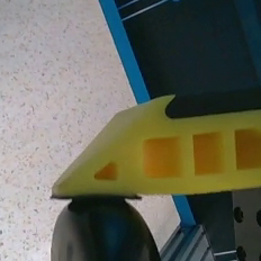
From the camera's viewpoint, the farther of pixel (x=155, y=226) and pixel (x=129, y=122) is pixel (x=155, y=226).
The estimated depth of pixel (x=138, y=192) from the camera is 11.1 cm.
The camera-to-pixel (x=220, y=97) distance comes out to 11.2 cm.
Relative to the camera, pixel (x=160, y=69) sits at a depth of 71.2 cm.
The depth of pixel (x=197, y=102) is 11.1 cm.
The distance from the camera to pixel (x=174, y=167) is 11.3 cm.
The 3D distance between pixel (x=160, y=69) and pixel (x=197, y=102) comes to 60.8 cm.
